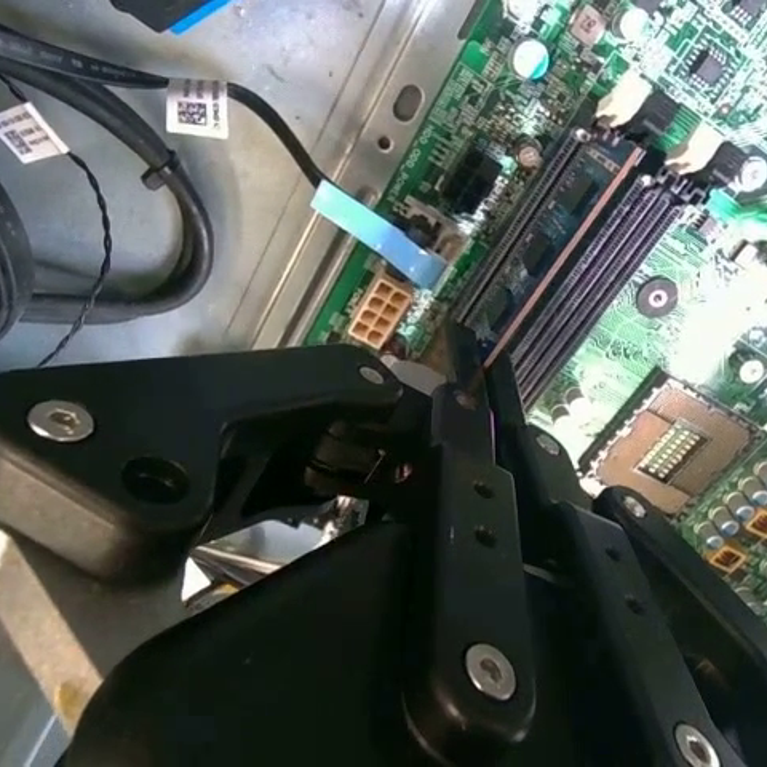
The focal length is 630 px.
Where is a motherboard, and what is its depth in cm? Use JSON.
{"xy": [684, 200], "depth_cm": 15.7}
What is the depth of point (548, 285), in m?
0.17
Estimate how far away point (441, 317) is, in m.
0.17
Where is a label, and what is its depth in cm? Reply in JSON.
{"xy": [197, 103], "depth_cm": 14.3}
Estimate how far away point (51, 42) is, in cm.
15.1
